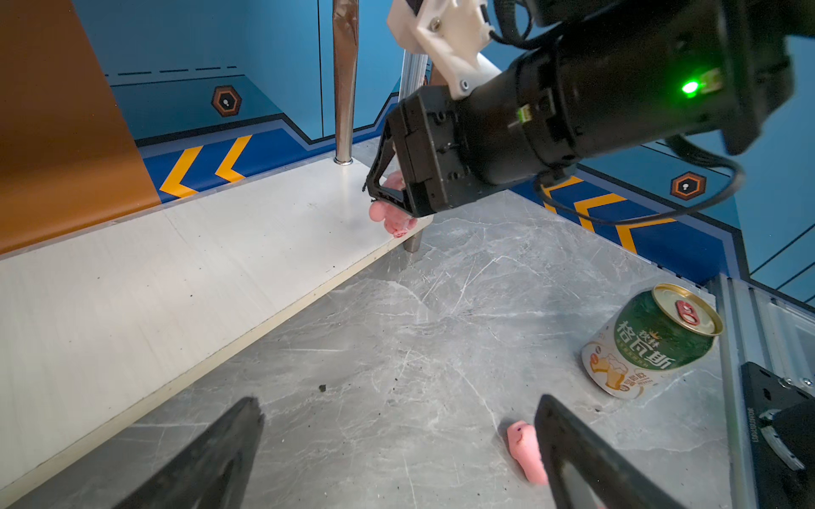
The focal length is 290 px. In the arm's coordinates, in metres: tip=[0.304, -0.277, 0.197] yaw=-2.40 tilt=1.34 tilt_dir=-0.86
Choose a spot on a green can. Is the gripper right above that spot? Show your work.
Green can: at (663, 331)
Spot straight below the gripper: below the image
Error right in the image ≈ 0.249 m
Error up in the image ≈ 0.106 m
Image right, in the arm's axes = (cos(yaw), sin(yaw)) = (cos(-2.40), sin(-2.40)) = (-0.737, -0.675)
Image up, in the arm's axes = (-sin(yaw), cos(yaw)) = (0.675, -0.737)
Move = error right × image right + error up × image up = 0.249 × (-0.737, -0.675) + 0.106 × (0.675, -0.737) = (-0.112, -0.246) m
New position = tip + move = (0.304, -0.277) + (-0.112, -0.246) = (0.192, -0.523) m
Length of the move = √((-0.112)² + (-0.246)²) = 0.270 m
Lined up (within 0.02 m)? 0.270 ≥ 0.02, so no
